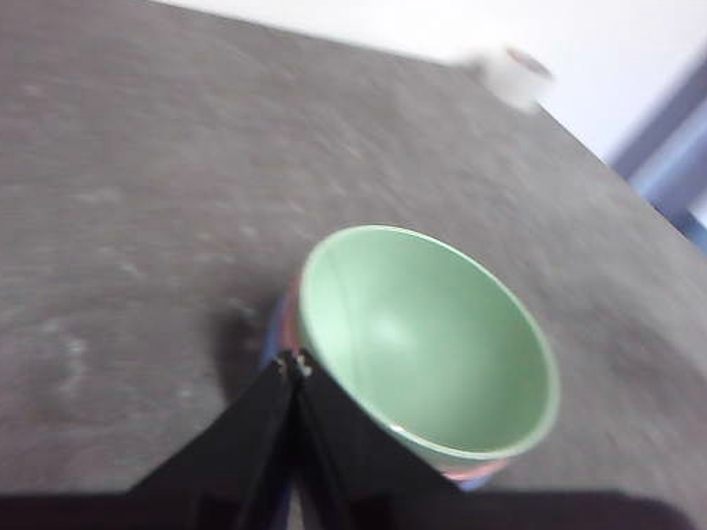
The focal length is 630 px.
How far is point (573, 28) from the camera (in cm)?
113.9
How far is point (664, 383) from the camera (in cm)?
62.2
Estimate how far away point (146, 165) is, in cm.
53.4
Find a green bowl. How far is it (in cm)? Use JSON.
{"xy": [430, 343], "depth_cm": 41.6}
